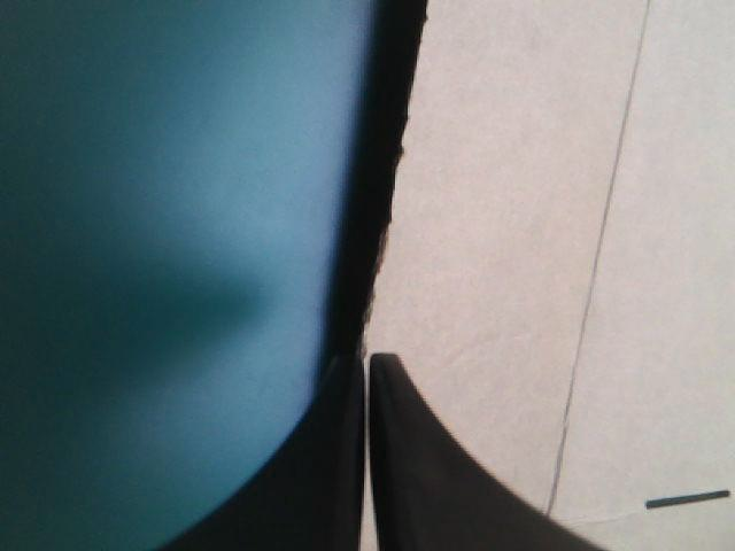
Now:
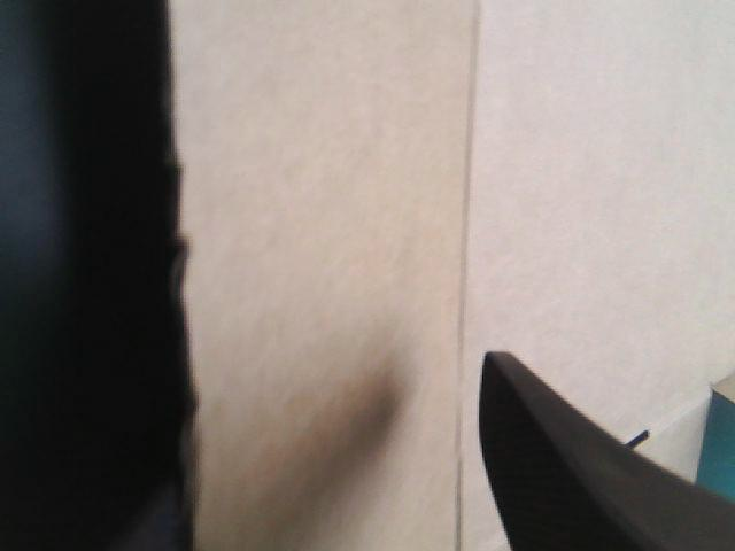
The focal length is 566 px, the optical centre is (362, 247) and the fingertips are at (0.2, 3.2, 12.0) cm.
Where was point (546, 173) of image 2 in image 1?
[667, 224]
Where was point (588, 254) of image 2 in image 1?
[695, 304]
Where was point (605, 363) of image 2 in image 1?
[697, 406]
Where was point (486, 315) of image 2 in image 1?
[604, 318]
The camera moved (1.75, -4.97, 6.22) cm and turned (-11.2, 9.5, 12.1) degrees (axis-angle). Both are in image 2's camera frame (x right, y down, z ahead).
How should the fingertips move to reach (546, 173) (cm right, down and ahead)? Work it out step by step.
Match in image 1: (667, 224)
Lens distortion: small
With the camera's turn undone = (667, 224) rotated by (11.2, -9.5, -12.1) degrees = (542, 65)
Parallax in y = 65 − 173 = -108 px
Pixels from centre = 65 − 247 = -182 px
Depth = (focal length × move down − pixels from centre × move ahead) / parallax = (566 × (-4.97) − (-182) × 6.22) / (-108) = (-2813.02 − (-1132.04)) / (-108) = -1680.98 / (-108) = 15.6 cm
Right of the camera = (x − centre x) × depth / focal length = (546 − 362) × 15.6 / 566 = 5.1 cm
Down from the camera = (y − centre y) × depth / focal length = (173 − 247) × 15.6 / 566 = -2.0 cm
From the fingertips = (right, down, depth) − fingertips = (5.1, -2.0, 15.6) − (0.2, 3.2, 12.0) = (4.9, -5.2, 3.6) cm
Between the fingers? no
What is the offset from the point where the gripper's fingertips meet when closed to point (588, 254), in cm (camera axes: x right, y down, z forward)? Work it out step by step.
Match in image 1: (695, 304)
Lens distortion: small
With the camera's turn undone = (695, 304) rotated by (11.2, -9.5, -12.1) degrees = (575, 136)
Parallax in y = 136 − 254 = -118 px
Pixels from centre = 136 − 247 = -111 px
Depth = (focal length × move down − pixels from centre × move ahead) / parallax = (566 × (-4.97) − (-111) × 6.22) / (-118) = (-2813.02 − (-690.42)) / (-118) = -2122.6 / (-118) = 18.0 cm
Right of the camera = (x − centre x) × depth / focal length = (588 − 362) × 18.0 / 566 = 7.2 cm
Down from the camera = (y − centre y) × depth / focal length = (254 − 247) × 18.0 / 566 = 0.2 cm
From the fingertips = (right, down, depth) − fingertips = (7.2, 0.2, 18.0) − (0.2, 3.2, 12.0) = (7.0, -3.0, 6.0) cm
Between the fingers? no
